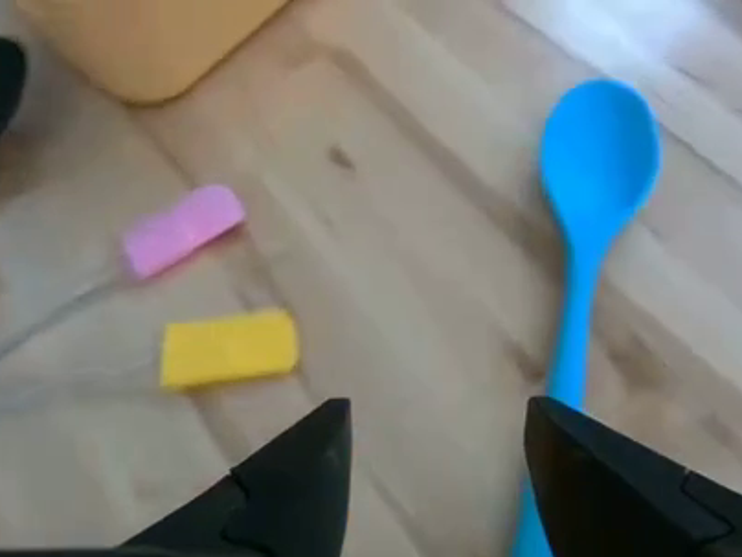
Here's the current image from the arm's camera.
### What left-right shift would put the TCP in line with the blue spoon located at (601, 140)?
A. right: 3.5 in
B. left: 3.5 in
A. right: 3.5 in

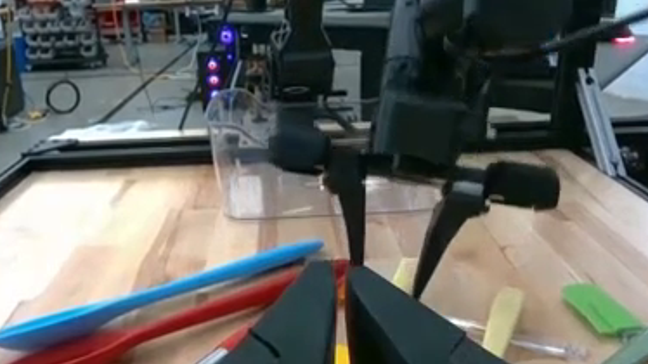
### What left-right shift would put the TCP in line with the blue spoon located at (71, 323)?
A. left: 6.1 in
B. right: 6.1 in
A. left: 6.1 in

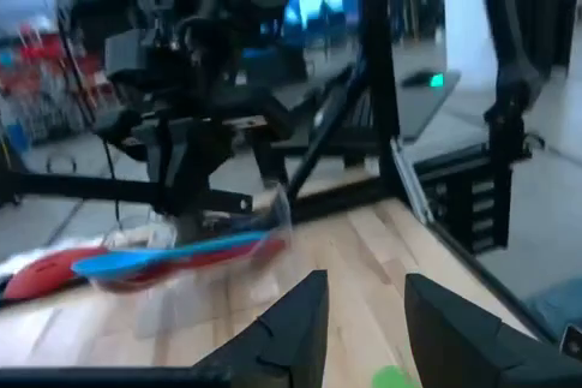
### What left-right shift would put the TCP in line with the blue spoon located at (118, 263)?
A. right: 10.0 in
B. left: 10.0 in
B. left: 10.0 in

